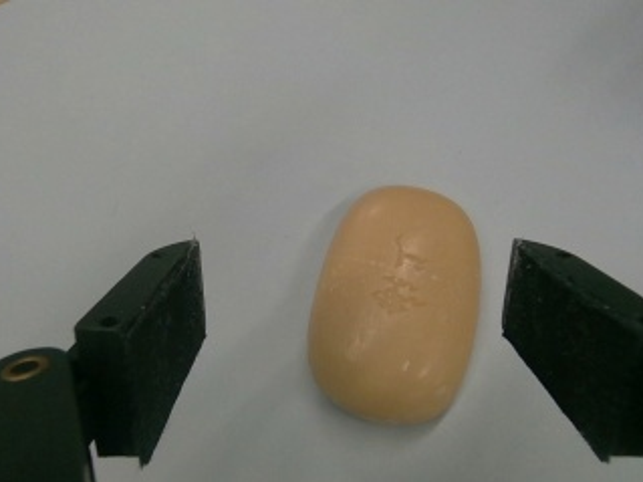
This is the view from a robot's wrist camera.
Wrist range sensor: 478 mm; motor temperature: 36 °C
1. The point at 206,432 or the point at 115,77: which one is nearer the camera? Reply in plain English.
The point at 206,432, by the look of it.
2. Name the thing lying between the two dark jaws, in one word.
Soap
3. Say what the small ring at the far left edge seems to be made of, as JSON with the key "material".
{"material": "metal"}
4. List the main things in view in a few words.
Tan soap bar, dark gripper jaws, pale surface
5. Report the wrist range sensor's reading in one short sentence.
The wrist range sensor reads 478 mm.
